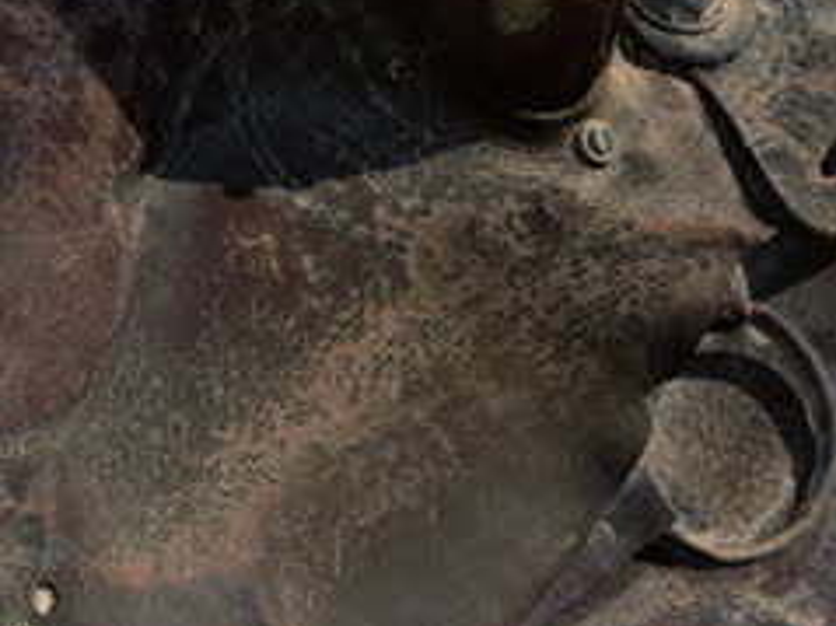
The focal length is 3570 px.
Query: What width must the gripper clear to close on the metal d-ring in centimetres? Tell me briefly.
Result: From the image, the width of the metal d-ring is estimated at 8 cm.
